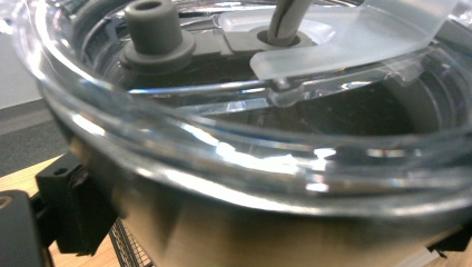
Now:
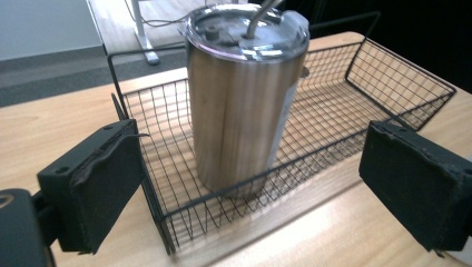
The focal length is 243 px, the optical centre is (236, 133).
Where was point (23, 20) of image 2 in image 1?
out of view
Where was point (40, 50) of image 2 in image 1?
[10, 102]
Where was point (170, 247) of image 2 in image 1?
out of view
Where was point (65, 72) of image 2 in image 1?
[37, 121]
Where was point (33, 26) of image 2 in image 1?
[2, 79]
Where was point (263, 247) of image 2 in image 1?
out of view
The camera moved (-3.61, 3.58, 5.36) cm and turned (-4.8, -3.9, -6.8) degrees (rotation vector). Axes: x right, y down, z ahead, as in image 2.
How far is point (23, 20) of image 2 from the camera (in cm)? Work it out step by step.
Same point in image 1: out of view, so can't triangulate
Depth by eye ≈ 125.4 cm
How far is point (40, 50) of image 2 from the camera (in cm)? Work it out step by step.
Same point in image 1: (10, 102)
Lens distortion: small
Without the rotation = (10, 102) rotated by (4.8, 3.9, 6.8) degrees = (41, 59)
Disparity in y = 59 - 50 = 9 px, too small to triangulate
Depth by eye ≈ 137.6 cm
